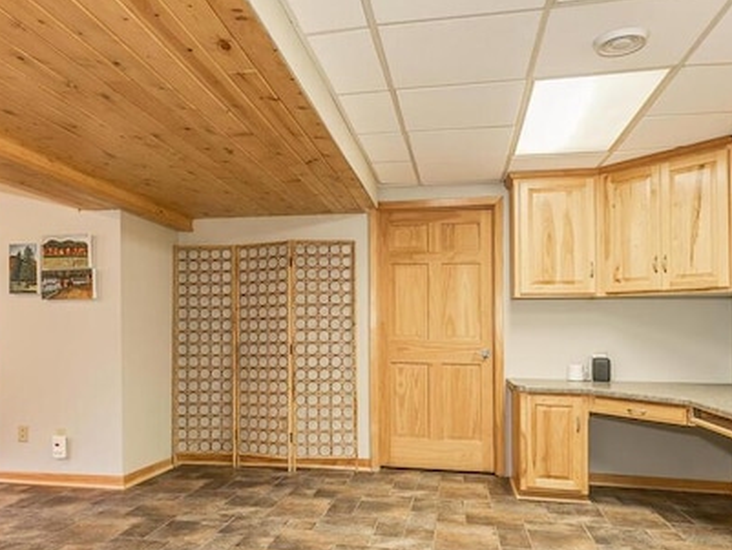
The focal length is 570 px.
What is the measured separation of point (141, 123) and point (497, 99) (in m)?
1.80

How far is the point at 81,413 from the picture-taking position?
4.25 meters

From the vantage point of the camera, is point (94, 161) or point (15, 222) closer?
point (94, 161)

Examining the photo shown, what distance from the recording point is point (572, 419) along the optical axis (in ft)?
13.1

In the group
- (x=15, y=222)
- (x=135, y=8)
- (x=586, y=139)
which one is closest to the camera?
(x=135, y=8)

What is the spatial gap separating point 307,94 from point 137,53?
2.42 ft

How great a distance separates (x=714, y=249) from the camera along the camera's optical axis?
3.77m

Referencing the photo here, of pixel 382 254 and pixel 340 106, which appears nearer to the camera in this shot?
pixel 340 106

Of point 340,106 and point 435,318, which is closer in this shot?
point 340,106

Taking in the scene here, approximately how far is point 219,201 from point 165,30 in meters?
2.65

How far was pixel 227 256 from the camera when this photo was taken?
17.0 feet

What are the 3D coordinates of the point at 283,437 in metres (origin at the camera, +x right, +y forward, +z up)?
(-0.73, 4.89, -1.43)

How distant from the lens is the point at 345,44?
98.9 inches

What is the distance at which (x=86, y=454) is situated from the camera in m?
4.21

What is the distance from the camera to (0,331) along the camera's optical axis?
173 inches

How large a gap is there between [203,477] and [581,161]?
373 centimetres

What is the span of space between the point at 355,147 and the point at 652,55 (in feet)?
5.64

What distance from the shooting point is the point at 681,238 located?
12.8ft

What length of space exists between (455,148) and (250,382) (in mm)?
2625

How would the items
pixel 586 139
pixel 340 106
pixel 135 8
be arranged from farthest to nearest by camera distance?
pixel 586 139
pixel 340 106
pixel 135 8

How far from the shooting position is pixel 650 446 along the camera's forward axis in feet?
14.5

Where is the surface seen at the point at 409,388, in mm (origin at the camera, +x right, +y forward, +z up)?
(365, 4867, -979)

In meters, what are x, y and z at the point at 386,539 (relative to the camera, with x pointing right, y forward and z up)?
(0.11, 3.15, -1.52)
